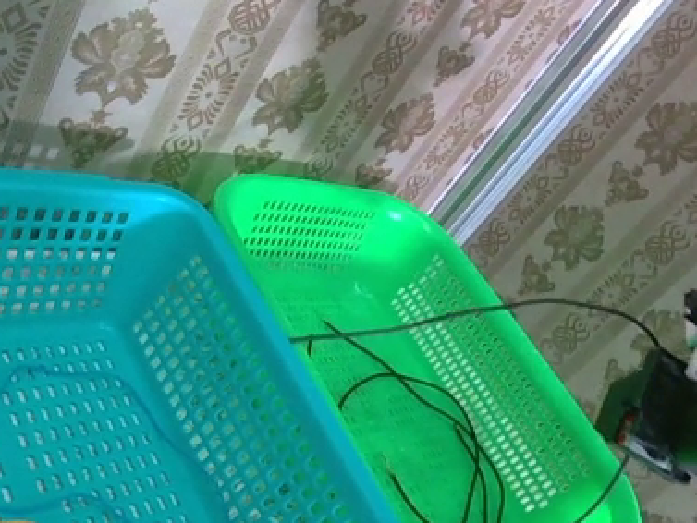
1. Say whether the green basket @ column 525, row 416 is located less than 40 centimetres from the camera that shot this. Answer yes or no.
no
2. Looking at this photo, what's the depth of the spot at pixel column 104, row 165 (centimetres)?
53.2 centimetres
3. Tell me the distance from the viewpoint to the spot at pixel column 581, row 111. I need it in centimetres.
72.2 centimetres
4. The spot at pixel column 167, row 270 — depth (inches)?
19.4 inches
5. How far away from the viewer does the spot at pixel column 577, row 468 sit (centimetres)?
58.0 centimetres
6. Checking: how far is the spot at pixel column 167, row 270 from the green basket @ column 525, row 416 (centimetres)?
32.9 centimetres
